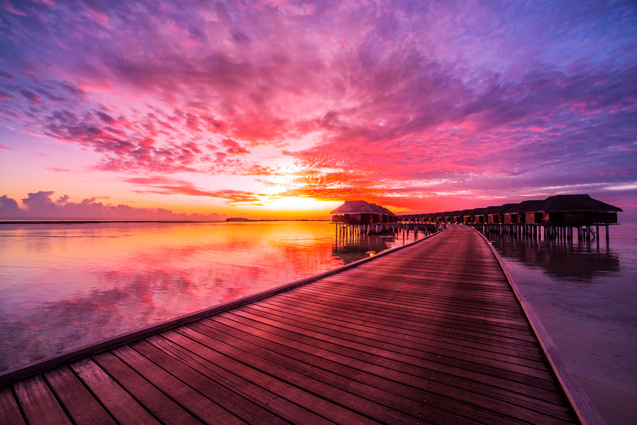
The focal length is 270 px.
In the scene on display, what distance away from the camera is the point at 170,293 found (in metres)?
13.1

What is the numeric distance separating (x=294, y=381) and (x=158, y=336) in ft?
8.48

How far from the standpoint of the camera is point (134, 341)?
13.4 ft

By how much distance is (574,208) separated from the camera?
33688mm

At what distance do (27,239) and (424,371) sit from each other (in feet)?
215

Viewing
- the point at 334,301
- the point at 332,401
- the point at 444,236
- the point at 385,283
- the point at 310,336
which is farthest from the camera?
the point at 444,236

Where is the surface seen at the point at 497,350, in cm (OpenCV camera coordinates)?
(256, 198, 384)

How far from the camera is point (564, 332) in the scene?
782 cm

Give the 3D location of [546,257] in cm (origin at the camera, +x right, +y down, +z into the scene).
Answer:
(2008, 393, 2358)

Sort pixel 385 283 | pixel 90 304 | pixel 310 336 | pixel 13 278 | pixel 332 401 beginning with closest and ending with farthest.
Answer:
pixel 332 401, pixel 310 336, pixel 385 283, pixel 90 304, pixel 13 278

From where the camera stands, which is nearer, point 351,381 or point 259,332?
point 351,381

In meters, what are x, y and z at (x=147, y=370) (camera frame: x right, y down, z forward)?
(-2.14, 1.98, 3.35)

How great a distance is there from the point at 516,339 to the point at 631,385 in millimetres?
3442

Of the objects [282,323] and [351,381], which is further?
[282,323]

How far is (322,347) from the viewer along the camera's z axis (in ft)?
12.9

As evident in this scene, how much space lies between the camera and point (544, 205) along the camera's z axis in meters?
38.4

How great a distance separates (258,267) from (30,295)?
11796mm

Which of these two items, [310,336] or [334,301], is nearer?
[310,336]

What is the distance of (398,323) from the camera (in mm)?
4871

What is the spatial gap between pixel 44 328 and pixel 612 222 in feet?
171

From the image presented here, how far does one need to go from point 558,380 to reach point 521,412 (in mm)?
814

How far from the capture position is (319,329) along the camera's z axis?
180 inches

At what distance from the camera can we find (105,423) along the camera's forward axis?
99.0 inches
